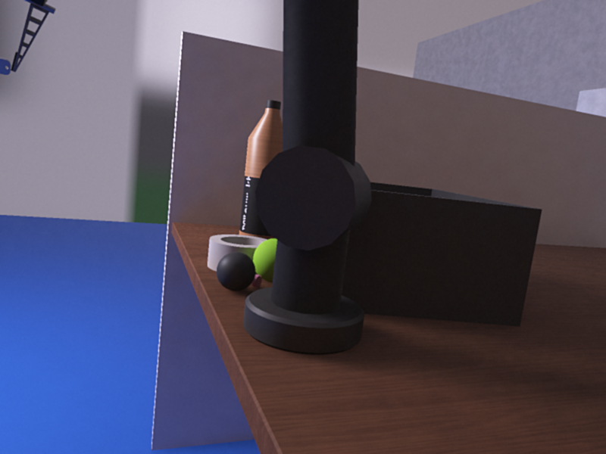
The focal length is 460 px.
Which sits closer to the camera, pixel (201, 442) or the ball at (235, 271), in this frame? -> The ball at (235, 271).
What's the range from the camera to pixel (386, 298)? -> About 63.2cm.
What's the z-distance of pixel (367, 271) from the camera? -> About 62.4cm.
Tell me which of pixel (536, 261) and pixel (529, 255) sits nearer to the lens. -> Pixel (529, 255).
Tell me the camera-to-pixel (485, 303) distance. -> About 64.5cm.
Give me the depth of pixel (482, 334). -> About 60.5cm.
